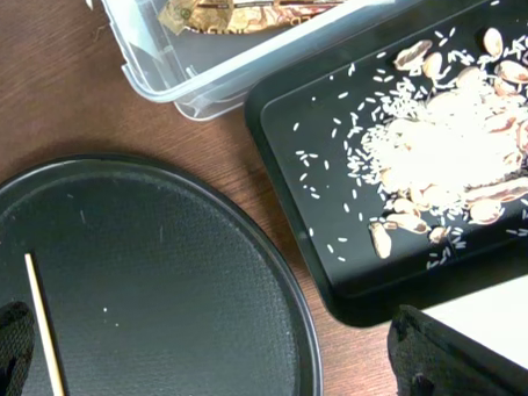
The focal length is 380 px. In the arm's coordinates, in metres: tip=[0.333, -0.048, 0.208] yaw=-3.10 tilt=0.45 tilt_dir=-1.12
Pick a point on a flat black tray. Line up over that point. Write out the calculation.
Flat black tray: pixel (328, 245)
Spot straight below the gripper: (260, 226)
Offset right in the picture ≈ 0.053 m
Offset up in the picture ≈ -0.013 m
Picture right, in the arm's axes = (cos(yaw), sin(yaw)) = (cos(-3.10), sin(-3.10)) = (-0.999, -0.042)
Picture up, in the arm's axes = (-sin(yaw), cos(yaw)) = (0.042, -0.999)
Move = offset right × picture right + offset up × picture up = 0.053 × (-0.999, -0.042) + (-0.013) × (0.042, -0.999) = (-0.053, 0.011) m
Target = tip + move = (0.333, -0.048) + (-0.053, 0.011) = (0.280, -0.037) m
Distance to move = √((-0.053)² + 0.011²) = 0.054 m
Lined up to begin with (within 0.02 m)? 0.054 ≥ 0.02, so no
